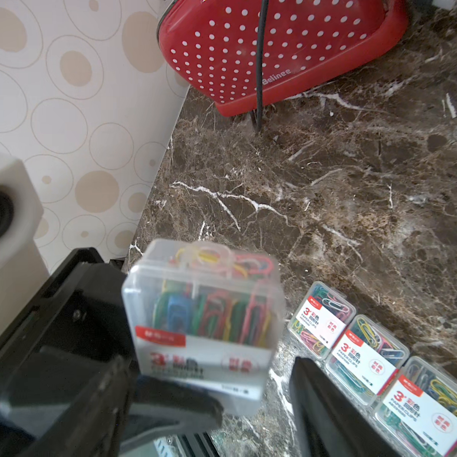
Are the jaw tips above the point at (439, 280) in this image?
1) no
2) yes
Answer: 1) no
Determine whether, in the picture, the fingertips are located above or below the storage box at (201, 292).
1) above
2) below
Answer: 2) below
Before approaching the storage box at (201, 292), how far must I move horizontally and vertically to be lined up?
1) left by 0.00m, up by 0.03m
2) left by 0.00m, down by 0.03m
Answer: 1) left by 0.00m, up by 0.03m
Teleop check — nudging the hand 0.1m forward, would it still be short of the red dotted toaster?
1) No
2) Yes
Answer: 2) Yes
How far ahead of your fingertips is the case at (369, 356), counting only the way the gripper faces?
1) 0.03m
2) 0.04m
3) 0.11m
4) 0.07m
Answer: 3) 0.11m
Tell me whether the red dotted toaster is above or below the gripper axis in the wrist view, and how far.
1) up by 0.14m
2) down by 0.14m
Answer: 1) up by 0.14m
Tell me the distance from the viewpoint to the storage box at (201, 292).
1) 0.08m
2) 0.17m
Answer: 1) 0.08m
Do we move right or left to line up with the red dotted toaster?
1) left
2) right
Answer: 2) right
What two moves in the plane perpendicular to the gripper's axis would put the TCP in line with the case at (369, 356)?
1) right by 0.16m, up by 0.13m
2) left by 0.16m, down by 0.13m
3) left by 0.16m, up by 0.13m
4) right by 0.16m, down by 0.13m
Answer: 4) right by 0.16m, down by 0.13m
